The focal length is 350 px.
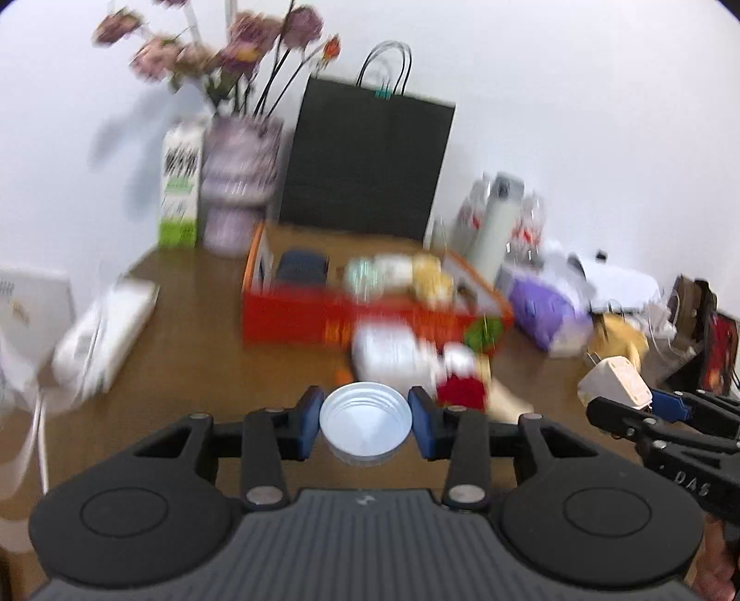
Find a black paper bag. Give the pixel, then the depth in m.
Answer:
(370, 162), 0.522 m

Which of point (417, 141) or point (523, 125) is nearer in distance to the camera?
point (417, 141)

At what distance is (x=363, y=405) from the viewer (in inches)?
4.94

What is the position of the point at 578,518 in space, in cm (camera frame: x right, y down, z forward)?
(3.9, 3.8, 4.6)

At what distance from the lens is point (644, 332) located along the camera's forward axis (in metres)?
0.673

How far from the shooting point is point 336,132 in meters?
0.496

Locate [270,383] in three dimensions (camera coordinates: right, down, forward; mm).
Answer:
(-91, 71, 312)

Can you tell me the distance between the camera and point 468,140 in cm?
61.7

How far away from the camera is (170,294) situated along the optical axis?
1.340 feet

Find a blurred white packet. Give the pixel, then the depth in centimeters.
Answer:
(393, 351), 33.1 centimeters

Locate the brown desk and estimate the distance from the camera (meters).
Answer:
(194, 333), 0.350 meters

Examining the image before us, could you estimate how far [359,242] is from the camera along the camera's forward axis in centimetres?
55.0

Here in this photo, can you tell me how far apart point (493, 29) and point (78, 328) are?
0.838m

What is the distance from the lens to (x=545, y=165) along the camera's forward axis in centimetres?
65.3

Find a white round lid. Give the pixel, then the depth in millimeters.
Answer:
[365,427], 120 millimeters

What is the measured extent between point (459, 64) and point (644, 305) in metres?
0.733

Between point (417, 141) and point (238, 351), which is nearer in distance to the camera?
point (238, 351)

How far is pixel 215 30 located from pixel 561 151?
0.771 meters

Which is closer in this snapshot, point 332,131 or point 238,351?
point 238,351

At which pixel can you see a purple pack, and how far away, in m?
[541, 309], 0.489 m

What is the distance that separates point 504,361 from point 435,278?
163mm

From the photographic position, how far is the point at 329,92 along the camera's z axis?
1.527 feet
